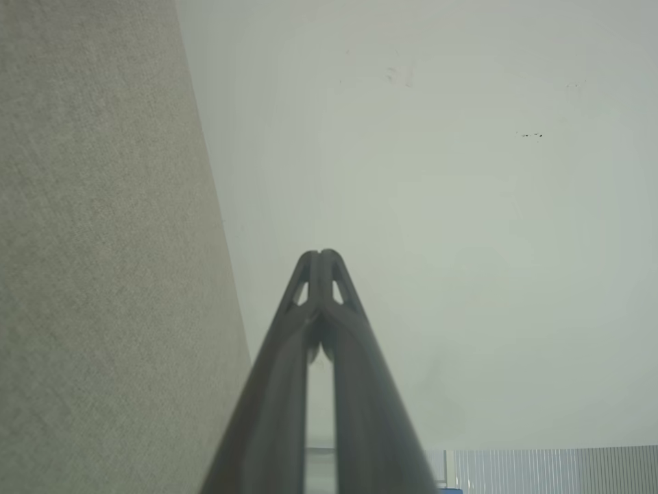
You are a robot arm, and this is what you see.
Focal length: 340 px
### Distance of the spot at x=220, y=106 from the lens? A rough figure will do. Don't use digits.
five hundred twenty-nine millimetres

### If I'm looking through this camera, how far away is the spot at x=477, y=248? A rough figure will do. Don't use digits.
six hundred ninety-four millimetres

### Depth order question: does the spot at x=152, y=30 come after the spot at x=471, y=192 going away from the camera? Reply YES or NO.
NO

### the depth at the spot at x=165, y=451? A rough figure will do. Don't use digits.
two hundred seventy-one millimetres

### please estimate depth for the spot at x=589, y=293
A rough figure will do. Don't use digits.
seven hundred sixty millimetres

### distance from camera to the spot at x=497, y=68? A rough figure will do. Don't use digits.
four hundred ninety-five millimetres

